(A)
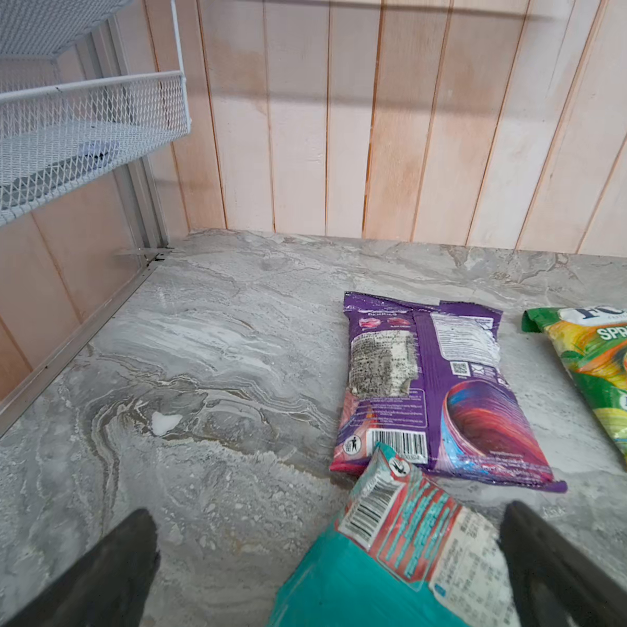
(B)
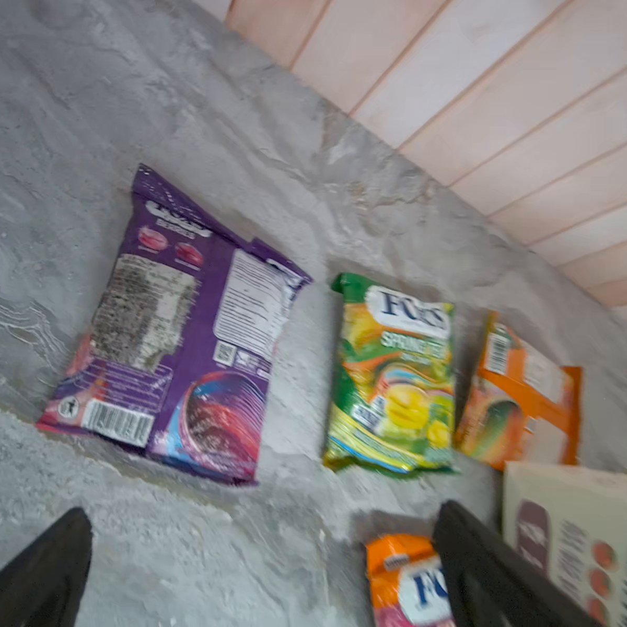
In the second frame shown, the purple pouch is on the left.
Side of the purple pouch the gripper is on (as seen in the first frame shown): left
